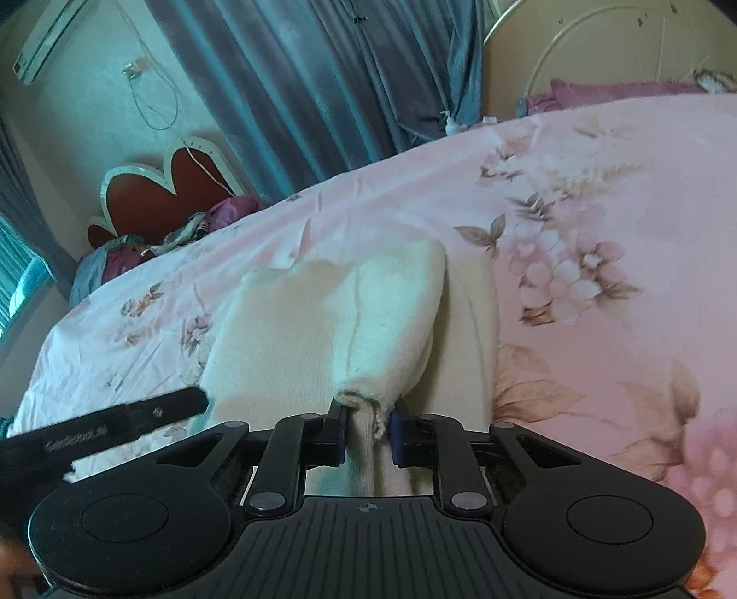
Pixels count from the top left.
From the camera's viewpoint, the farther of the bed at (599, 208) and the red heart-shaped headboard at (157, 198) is the red heart-shaped headboard.
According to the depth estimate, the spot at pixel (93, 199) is 1.734 meters from the camera.
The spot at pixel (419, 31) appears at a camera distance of 1.011 meters.
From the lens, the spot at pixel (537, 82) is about 1.081 meters away.
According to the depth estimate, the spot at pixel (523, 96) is 1.140 meters from the camera.
